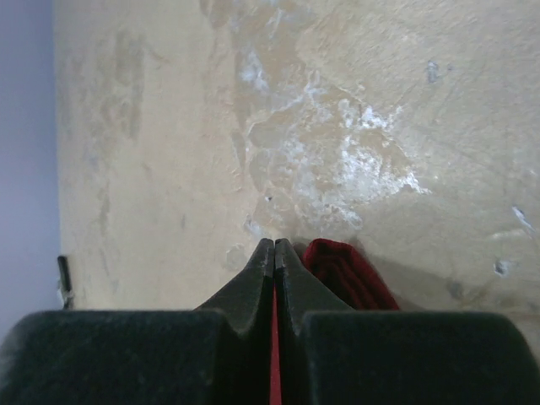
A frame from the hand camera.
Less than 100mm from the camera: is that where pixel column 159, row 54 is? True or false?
false
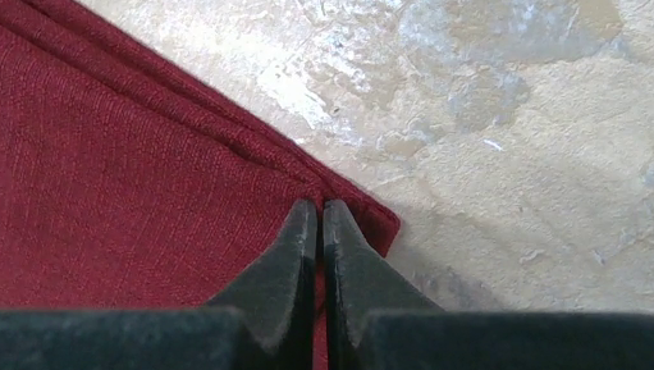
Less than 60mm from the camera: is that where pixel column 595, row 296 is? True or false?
false
